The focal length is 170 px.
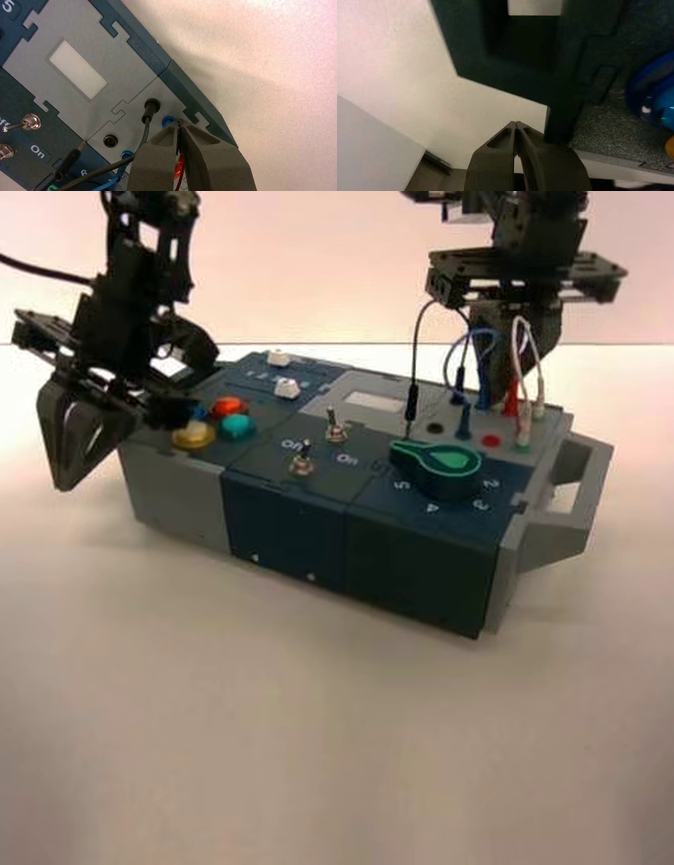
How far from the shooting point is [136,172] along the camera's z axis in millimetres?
70

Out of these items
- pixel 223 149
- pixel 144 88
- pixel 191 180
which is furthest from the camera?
pixel 144 88

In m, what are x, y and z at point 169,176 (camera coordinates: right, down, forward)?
(0.001, 0.033, 0.069)

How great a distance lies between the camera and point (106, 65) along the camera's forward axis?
0.445 ft

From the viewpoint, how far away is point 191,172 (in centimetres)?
10.5

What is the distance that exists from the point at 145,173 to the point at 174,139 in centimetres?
3.1

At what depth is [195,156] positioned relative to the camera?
0.087 meters

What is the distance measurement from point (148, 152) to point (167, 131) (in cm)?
3.0

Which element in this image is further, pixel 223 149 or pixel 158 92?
pixel 158 92

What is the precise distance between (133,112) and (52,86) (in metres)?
0.072

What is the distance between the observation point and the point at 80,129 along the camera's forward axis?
15.3 cm

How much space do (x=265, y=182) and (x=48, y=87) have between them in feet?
0.916

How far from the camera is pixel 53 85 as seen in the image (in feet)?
0.468

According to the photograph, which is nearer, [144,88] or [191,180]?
[191,180]

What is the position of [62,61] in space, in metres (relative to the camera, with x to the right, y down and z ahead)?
(-0.084, -0.029, 0.137)

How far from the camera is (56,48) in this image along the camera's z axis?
13.4cm

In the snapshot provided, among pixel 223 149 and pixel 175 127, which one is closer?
pixel 223 149

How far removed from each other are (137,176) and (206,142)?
1.67 inches

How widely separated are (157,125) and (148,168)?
0.077m

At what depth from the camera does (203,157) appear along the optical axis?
0.245 ft

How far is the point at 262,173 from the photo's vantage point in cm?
22.3

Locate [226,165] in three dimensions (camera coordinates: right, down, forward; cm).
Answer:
(2.6, 2.9, 7.1)

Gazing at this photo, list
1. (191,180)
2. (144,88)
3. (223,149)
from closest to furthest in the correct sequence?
(223,149), (191,180), (144,88)
